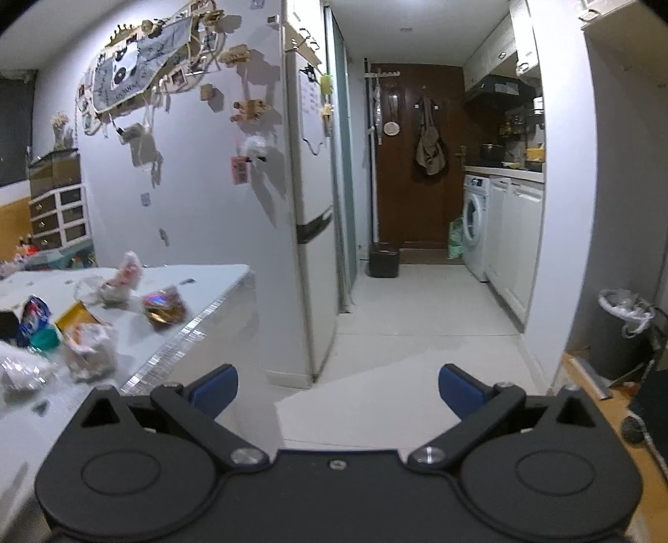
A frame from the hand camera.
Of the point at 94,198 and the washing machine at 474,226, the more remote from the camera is the washing machine at 474,226.
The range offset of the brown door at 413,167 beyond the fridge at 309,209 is one hundred sixty-eight centimetres.
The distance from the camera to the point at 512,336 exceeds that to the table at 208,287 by one hundred thirteen centimetres.
